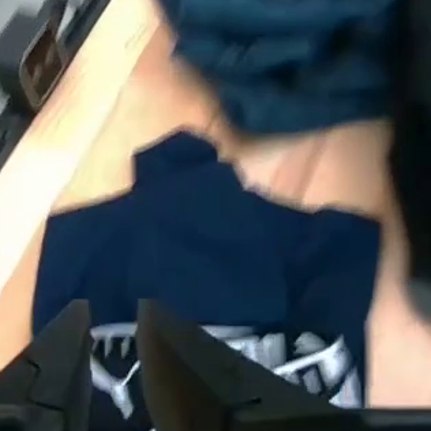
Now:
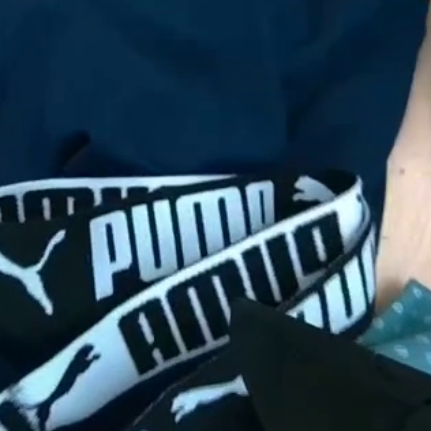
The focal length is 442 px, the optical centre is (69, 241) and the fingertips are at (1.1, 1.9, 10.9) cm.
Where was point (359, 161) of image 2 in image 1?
[341, 323]
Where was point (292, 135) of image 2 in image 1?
[293, 305]
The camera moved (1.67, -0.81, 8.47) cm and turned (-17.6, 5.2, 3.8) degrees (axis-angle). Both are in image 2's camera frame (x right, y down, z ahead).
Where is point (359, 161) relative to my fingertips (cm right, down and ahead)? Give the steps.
In image 1: (341, 323)
Lens distortion: small
With the camera's turn undone = (341, 323) rotated by (17.6, -5.2, -3.8) degrees = (288, 169)
Parallax in x = 288 - 359 = -71 px
Pixels from centre = 288 - 69 = 219 px
Depth = (focal length * move right - pixels from centre * move ahead) / parallax = (442 * 1.67 - 219 * 8.47) / (-71) = (738.14 - 1854.93) / (-71) = -1116.79 / (-71) = 15.7 cm
Right of the camera ~ 10.5 cm
Down from the camera ~ -2.9 cm
From the fingertips = (right, down, depth) - fingertips = (10.5, -2.9, 15.7) - (1.1, 1.9, 10.9) = (9.4, -4.8, 4.8) cm
Between the fingers? no
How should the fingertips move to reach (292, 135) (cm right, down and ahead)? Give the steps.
In image 1: (293, 305)
Lens distortion: small
With the camera's turn undone = (293, 305) rotated by (17.6, -5.2, -3.8) degrees = (245, 155)
Parallax in x = 245 - 292 = -47 px
Pixels from centre = 245 - 69 = 176 px
Depth = (focal length * move right - pixels from centre * move ahead) / parallax = (442 * 1.67 - 176 * 8.47) / (-47) = (738.14 - 1490.72) / (-47) = -752.58 / (-47) = 16.0 cm
Right of the camera = (x - centre x) * depth / focal length = (292 - 69) * 16.0 / 442 = 8.1 cm
Down from the camera = (y - centre y) * depth / focal length = (135 - 241) * 16.0 / 442 = -3.8 cm
From the fingertips = (right, down, depth) - fingertips = (8.1, -3.8, 16.0) - (1.1, 1.9, 10.9) = (7.0, -5.7, 5.1) cm
Between the fingers? no
